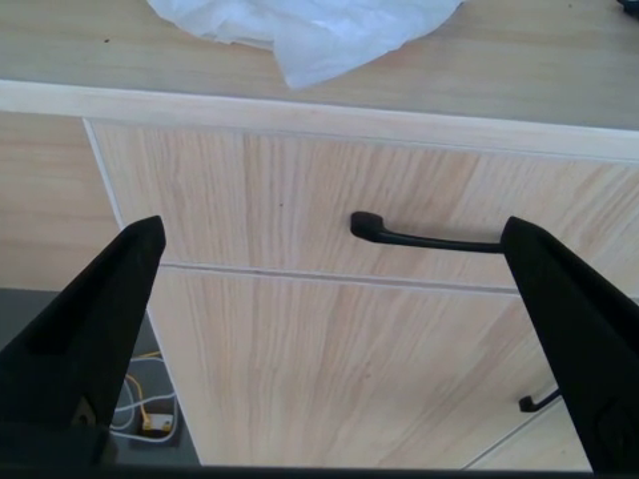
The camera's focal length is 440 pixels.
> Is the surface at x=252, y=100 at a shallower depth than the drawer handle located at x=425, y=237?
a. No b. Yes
b.
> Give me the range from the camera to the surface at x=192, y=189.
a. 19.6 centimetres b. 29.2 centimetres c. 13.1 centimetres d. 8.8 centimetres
b.
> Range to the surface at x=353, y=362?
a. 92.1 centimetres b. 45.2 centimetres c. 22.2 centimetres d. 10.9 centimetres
b.
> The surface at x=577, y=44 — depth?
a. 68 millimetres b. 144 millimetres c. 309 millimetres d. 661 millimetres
c.
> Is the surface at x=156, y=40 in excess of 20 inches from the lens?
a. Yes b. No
b.
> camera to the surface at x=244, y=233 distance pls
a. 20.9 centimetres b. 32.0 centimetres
b.
